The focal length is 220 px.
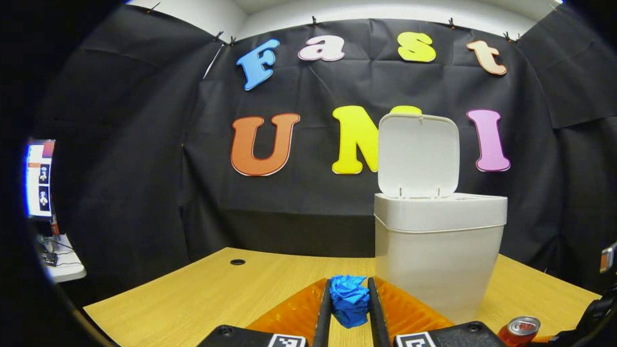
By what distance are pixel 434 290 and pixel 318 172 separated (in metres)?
0.599

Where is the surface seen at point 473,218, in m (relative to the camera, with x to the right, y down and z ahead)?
(0.203, 0.061, 0.201)

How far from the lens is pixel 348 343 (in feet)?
0.790

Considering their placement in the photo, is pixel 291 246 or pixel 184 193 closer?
pixel 291 246

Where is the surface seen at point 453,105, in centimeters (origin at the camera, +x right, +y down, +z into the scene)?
(57.8, -34.5, 69.4)

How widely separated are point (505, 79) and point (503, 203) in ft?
3.112

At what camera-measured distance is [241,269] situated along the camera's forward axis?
560 millimetres

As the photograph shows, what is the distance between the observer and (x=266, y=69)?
93.2 cm

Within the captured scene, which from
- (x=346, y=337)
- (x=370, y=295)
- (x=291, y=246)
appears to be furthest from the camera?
(x=291, y=246)

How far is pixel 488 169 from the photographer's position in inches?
23.48

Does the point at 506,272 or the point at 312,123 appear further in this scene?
the point at 312,123

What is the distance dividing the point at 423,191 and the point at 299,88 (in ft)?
2.350

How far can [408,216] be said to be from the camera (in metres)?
0.223

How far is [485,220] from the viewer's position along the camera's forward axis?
19.7 cm

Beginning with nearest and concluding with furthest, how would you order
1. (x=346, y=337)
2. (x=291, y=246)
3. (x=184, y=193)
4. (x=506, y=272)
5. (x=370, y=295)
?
(x=370, y=295)
(x=346, y=337)
(x=506, y=272)
(x=291, y=246)
(x=184, y=193)

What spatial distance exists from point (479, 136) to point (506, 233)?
1.503ft

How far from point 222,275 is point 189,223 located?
1.412 ft

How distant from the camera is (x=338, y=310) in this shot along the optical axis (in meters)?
0.106

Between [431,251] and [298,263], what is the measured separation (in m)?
0.503

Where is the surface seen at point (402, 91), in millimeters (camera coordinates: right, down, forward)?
(370, -397, 764)

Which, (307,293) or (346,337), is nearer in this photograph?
(307,293)

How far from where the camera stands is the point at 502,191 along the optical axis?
0.561 m

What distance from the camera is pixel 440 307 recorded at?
20.9 centimetres
